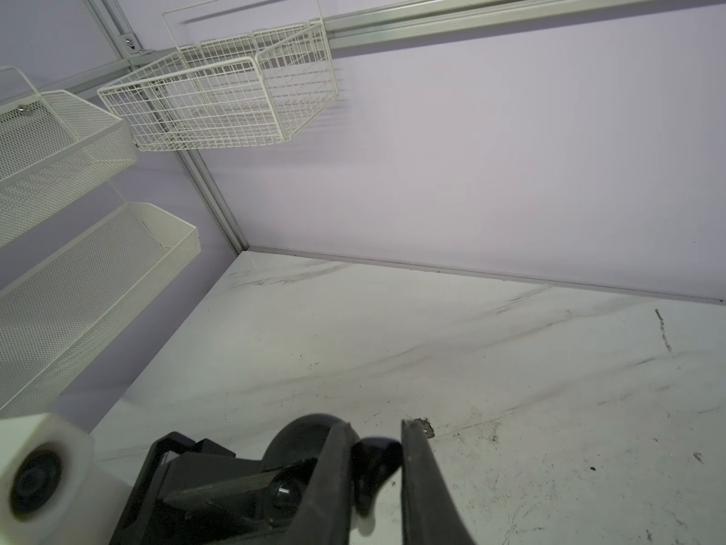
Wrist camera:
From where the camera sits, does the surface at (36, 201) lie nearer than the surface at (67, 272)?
yes
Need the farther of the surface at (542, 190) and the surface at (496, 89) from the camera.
surface at (542, 190)
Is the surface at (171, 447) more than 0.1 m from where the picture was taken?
yes
